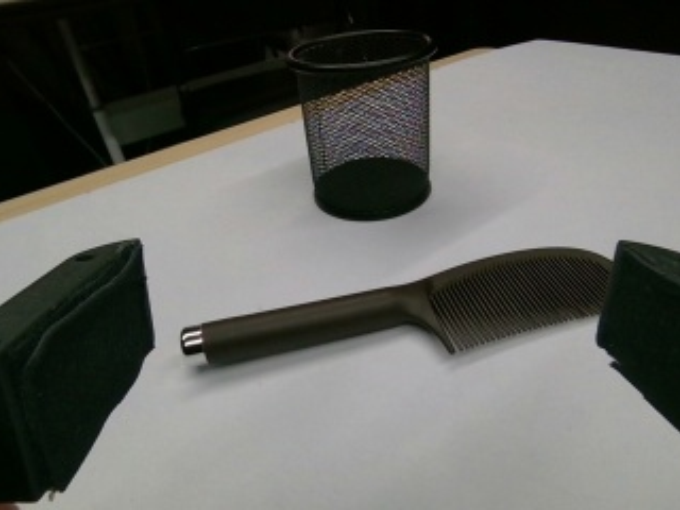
Between saying the comb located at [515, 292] is on the photo's right and saying it is on the photo's left, which is the mistake, the second or the first?
Answer:
the second
If the aim is to nudge the handle so it ends up further from the comb, should the gripper contact the handle on its left or right side from the camera's perspective?
Answer:
right
